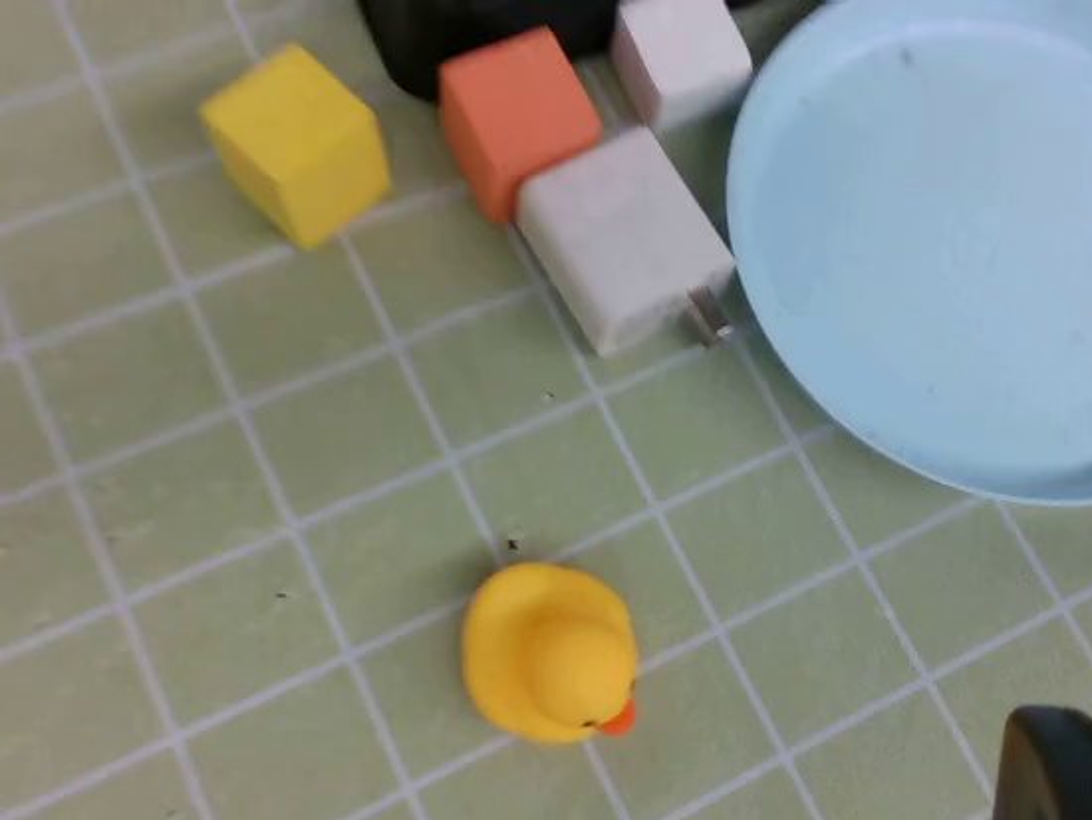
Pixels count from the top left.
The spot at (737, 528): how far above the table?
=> around 0.000 m
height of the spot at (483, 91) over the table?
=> around 0.032 m
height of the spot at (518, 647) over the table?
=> around 0.026 m
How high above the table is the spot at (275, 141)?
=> around 0.035 m
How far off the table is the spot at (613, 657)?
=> around 0.037 m
